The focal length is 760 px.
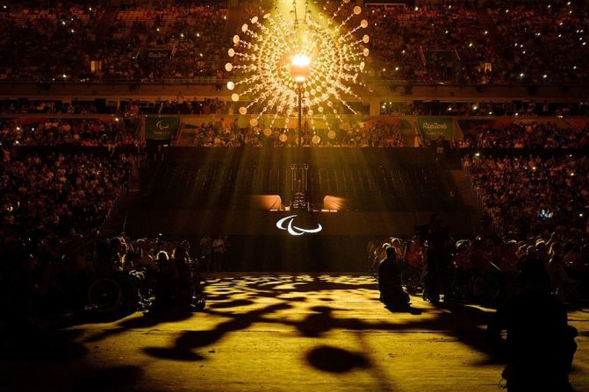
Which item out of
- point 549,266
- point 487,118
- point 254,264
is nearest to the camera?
point 549,266

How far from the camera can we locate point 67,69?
47.8 metres

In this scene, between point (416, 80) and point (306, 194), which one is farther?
point (416, 80)

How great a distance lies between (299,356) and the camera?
29.1ft

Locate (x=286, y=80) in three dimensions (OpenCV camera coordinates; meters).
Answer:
(-0.34, -5.00, 33.00)

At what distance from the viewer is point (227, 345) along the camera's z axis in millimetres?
9531

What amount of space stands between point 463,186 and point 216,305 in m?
21.7

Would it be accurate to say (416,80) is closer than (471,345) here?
No

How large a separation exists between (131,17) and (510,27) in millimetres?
27570

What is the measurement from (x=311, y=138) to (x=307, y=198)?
27.3 ft

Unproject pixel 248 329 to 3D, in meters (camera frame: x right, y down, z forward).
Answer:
(-0.65, 1.89, 10.81)

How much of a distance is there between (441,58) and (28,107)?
25576mm

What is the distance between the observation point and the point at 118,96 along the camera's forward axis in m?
46.1

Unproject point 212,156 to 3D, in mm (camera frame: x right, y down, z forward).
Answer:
(-3686, -1784, 34500)

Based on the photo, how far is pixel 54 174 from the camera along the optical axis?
107 ft

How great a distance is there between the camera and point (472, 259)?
559 inches

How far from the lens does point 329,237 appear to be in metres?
26.2

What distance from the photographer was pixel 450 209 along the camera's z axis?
1134 inches

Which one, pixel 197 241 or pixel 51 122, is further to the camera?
pixel 51 122

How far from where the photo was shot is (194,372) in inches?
317

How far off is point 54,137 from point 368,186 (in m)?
16.7

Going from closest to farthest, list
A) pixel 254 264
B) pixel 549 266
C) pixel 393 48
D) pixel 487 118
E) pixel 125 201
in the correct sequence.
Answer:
pixel 549 266 < pixel 254 264 < pixel 125 201 < pixel 487 118 < pixel 393 48

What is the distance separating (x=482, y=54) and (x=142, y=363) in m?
44.8
